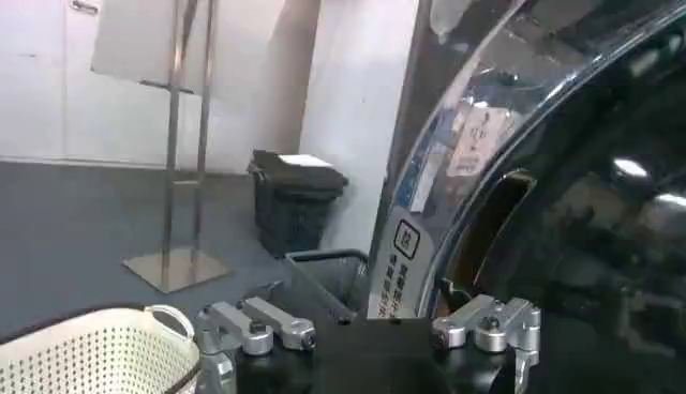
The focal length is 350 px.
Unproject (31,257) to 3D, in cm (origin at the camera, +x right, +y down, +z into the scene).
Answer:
(-120.9, 21.3, 132.9)

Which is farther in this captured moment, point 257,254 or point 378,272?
point 257,254

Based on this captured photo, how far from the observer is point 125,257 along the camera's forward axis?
147.3cm

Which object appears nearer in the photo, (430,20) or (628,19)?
(628,19)

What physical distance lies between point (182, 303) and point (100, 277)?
336 millimetres

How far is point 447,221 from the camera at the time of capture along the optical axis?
0.202m

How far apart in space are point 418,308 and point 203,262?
1.525m

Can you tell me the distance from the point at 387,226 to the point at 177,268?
57.50 inches

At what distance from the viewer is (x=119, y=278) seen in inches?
51.05

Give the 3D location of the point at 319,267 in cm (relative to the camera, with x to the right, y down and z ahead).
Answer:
(-9.0, 22.8, 123.1)

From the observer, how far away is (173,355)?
0.676 metres

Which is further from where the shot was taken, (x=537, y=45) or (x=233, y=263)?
(x=233, y=263)

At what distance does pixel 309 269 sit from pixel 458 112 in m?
1.051

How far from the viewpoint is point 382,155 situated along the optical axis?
1.431 meters

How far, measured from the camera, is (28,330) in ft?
1.948

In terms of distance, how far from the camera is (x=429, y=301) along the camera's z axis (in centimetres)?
21.3

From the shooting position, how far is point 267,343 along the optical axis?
12.8cm

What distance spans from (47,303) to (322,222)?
107.7 centimetres

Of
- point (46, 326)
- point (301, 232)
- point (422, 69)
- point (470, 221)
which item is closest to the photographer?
point (470, 221)

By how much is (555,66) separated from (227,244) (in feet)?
5.923

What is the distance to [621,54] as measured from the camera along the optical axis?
140mm

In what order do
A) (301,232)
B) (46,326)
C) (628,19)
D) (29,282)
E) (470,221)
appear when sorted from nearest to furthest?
(628,19), (470,221), (46,326), (29,282), (301,232)

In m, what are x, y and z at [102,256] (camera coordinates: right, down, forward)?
(-1.012, 0.226, 1.439)
